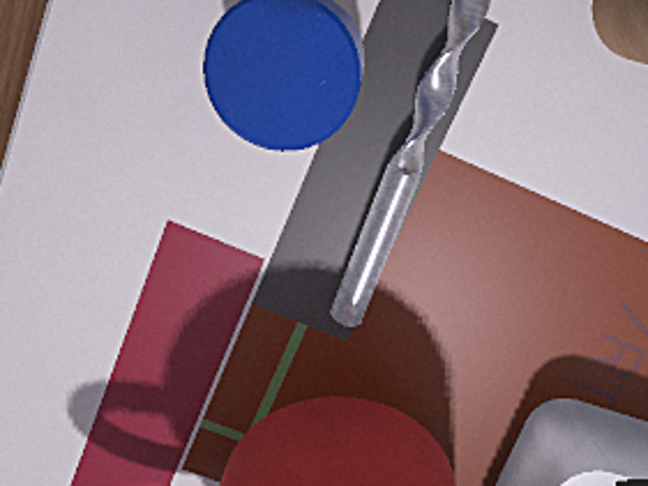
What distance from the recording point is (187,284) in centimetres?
22.7

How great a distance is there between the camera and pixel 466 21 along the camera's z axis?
0.615 ft

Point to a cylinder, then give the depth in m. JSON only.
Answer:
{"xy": [284, 70], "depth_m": 0.160}

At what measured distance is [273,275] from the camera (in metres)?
0.224

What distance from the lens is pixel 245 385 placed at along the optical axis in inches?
9.35

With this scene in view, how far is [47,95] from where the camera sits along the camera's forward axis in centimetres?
21.1

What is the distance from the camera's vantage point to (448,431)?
23.8 cm

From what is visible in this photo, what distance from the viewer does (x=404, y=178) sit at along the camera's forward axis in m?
0.200

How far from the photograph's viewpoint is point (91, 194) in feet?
0.720

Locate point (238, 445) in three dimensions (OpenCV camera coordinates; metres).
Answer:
(-0.028, 0.067, 0.241)

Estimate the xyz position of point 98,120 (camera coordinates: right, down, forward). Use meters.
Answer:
(-0.064, -0.035, 0.212)
